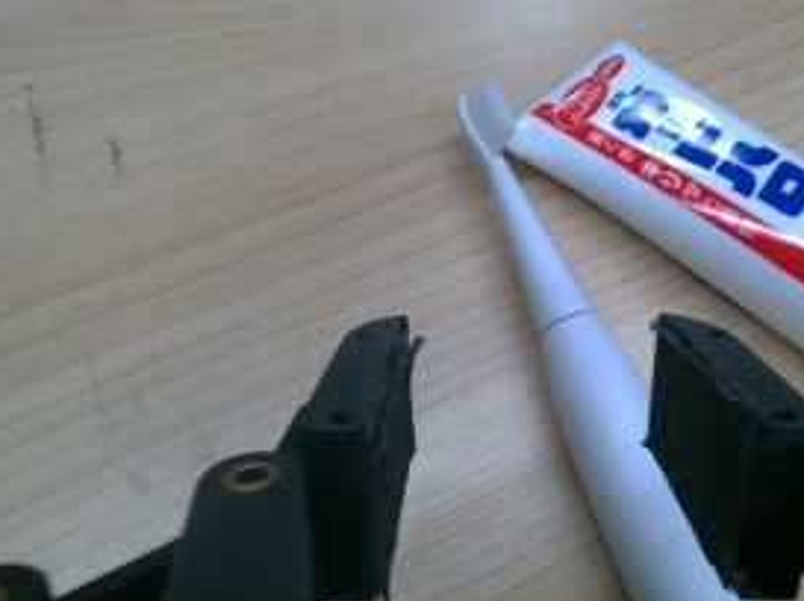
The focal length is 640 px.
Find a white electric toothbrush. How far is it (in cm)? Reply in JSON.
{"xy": [581, 387], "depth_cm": 15.4}
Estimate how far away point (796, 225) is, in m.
0.161
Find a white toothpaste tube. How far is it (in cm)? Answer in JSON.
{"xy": [784, 222], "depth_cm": 16.2}
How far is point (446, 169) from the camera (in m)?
0.200
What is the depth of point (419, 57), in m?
0.219
